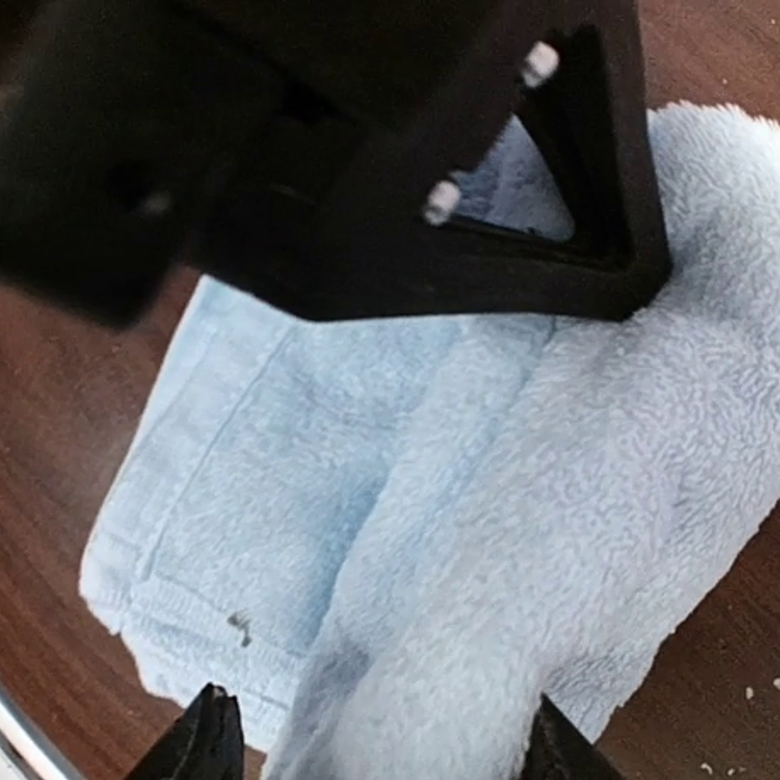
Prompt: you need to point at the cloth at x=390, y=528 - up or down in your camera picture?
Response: Looks like up.

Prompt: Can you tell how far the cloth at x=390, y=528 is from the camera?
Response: Around 0.11 m.

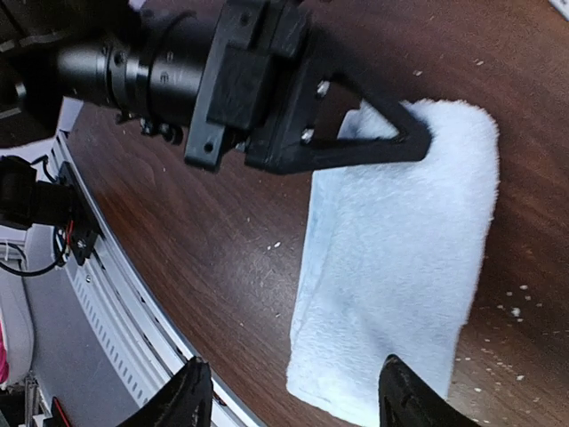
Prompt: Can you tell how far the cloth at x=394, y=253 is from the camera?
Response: Around 0.15 m.

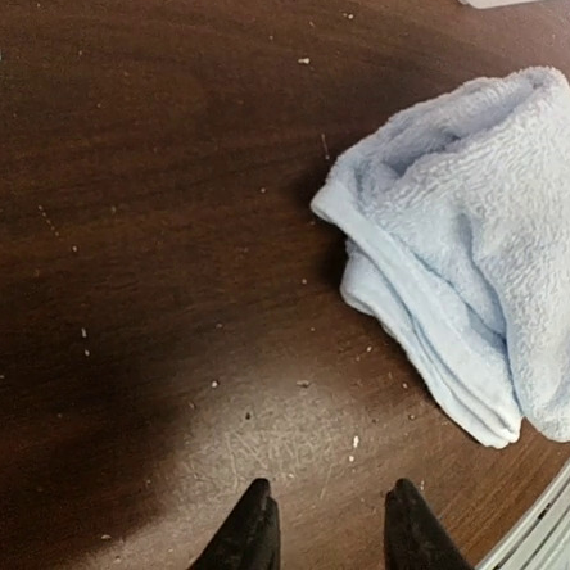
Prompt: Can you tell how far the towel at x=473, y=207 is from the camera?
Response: Around 0.14 m.

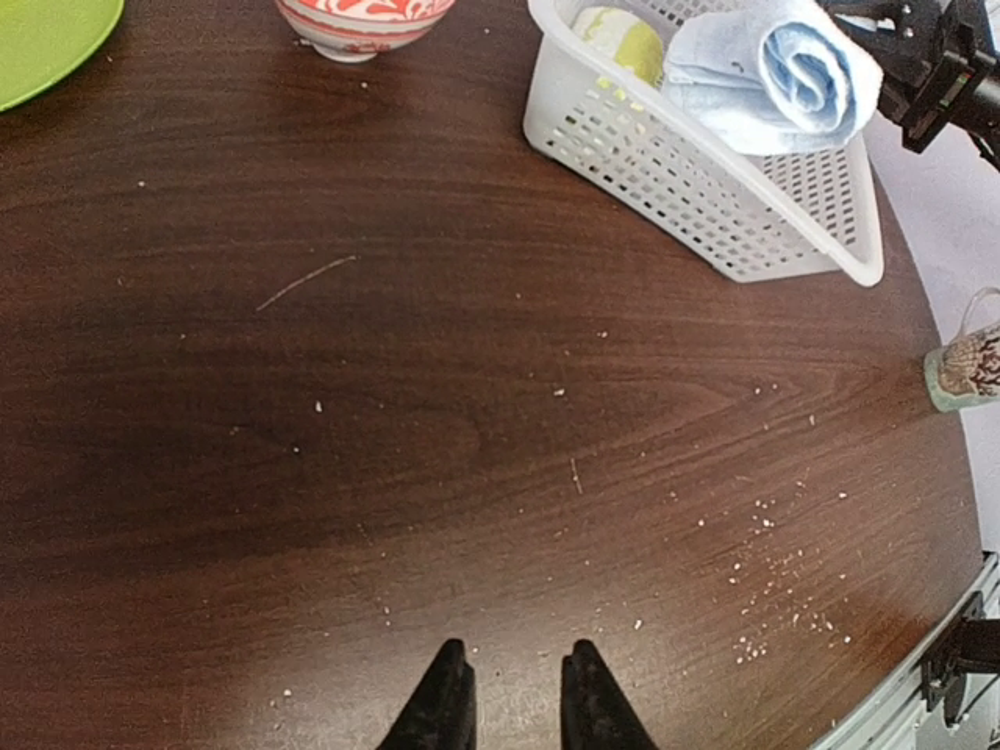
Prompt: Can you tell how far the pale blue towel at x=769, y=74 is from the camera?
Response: Around 0.21 m.

